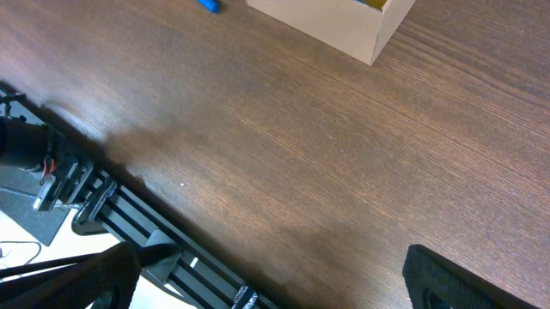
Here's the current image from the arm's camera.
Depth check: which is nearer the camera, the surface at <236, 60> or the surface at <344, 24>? The surface at <344, 24>
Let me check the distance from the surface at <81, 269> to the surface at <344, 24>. 29.9 centimeters
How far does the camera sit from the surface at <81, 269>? 7.1 centimeters
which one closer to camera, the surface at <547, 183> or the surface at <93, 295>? The surface at <93, 295>
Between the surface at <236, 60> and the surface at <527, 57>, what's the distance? 33.1 centimeters
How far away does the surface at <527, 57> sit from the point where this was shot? 29.5 centimeters
